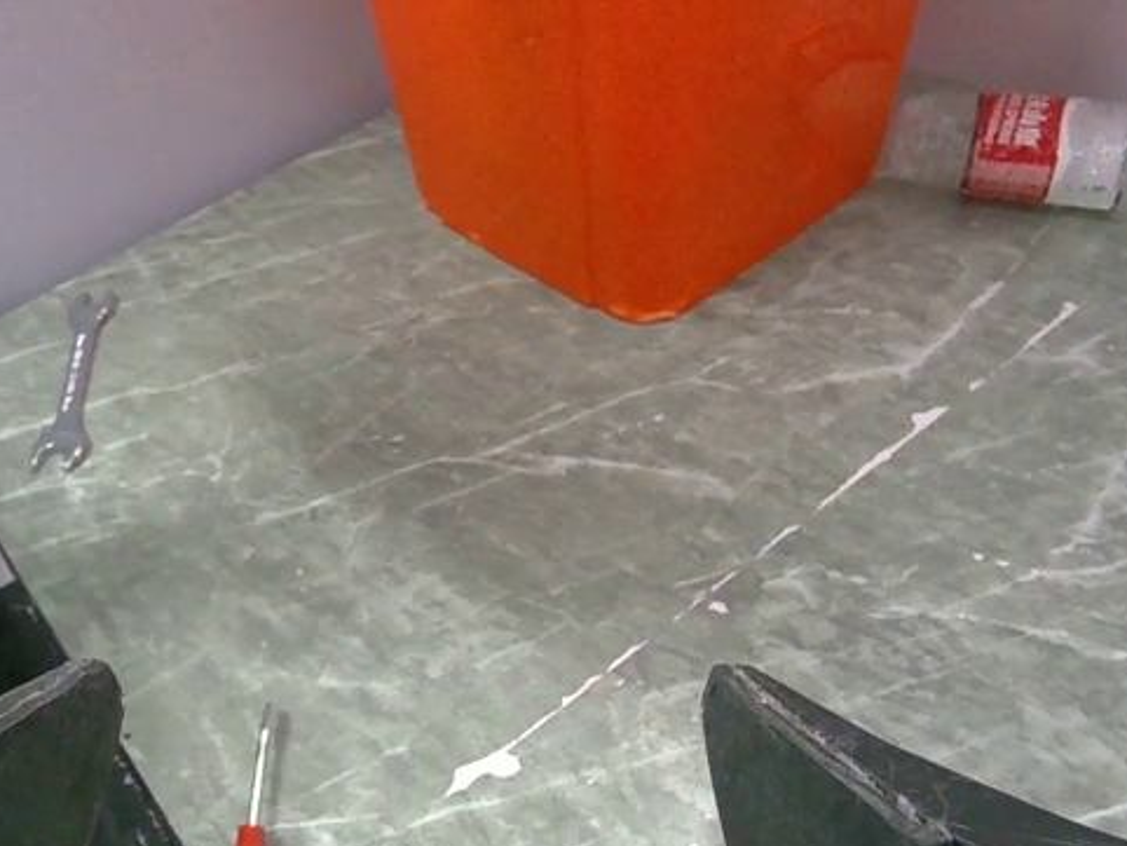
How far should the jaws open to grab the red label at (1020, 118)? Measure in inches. Around 1.8in
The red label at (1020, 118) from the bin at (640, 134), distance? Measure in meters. Around 0.256m
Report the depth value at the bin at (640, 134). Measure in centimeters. Around 50.4cm
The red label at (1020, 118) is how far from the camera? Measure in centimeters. Around 58.7cm
